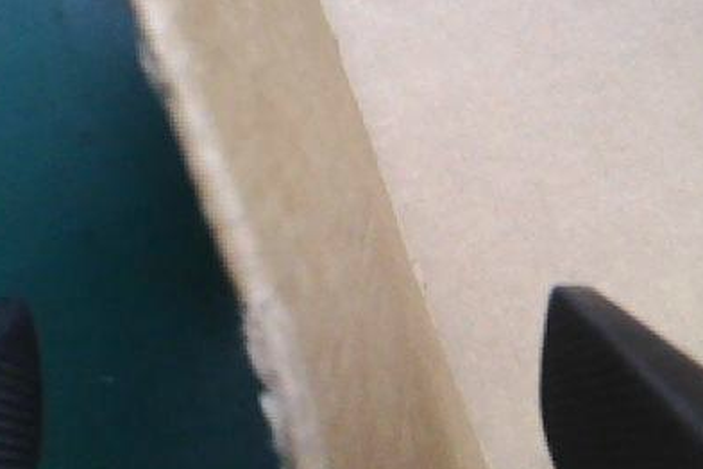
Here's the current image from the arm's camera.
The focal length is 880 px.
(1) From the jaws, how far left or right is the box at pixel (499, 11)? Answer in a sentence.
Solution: With respect to the gripper tips, the lateral displacement of the box at pixel (499, 11) is 4.3 centimetres to the right.
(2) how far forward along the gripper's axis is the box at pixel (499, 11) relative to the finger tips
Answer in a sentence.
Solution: Depth-wise, along the approach, the box at pixel (499, 11) lies in front of the fingers by 7.6 centimetres.
